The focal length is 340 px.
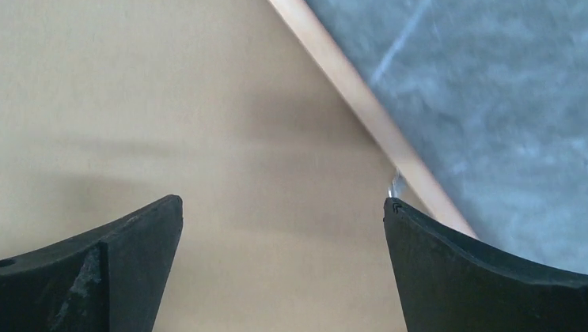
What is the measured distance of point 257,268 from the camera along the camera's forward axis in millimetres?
259

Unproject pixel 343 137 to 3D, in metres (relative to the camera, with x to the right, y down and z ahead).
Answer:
(0.032, -0.019, 0.221)

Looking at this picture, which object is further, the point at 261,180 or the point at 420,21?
the point at 261,180

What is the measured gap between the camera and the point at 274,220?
244 millimetres

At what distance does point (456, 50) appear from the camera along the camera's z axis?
201mm

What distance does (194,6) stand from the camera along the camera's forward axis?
7.65 inches

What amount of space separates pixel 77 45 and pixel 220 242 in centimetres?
15.7

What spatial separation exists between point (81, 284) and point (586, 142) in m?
0.279

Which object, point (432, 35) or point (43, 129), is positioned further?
point (43, 129)

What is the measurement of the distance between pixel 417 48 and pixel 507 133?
0.082 meters

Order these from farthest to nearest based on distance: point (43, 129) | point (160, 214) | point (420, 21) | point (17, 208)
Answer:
point (17, 208)
point (43, 129)
point (420, 21)
point (160, 214)

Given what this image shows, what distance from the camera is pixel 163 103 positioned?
0.707 ft

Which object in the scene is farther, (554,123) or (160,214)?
(554,123)

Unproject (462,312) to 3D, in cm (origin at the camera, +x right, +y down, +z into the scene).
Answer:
(3.9, 3.4, 8.0)

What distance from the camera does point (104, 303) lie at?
90 millimetres

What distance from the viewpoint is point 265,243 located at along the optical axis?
25.1 cm

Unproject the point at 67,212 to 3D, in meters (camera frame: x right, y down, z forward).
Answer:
(-0.163, 0.033, 0.245)

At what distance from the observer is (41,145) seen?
8.94 inches

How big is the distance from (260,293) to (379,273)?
0.302ft

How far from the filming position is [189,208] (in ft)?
0.792

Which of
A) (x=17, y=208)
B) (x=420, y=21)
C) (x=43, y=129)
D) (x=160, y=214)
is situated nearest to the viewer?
(x=160, y=214)

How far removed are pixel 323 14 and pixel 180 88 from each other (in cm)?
9.7

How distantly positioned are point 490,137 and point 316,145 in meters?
0.112
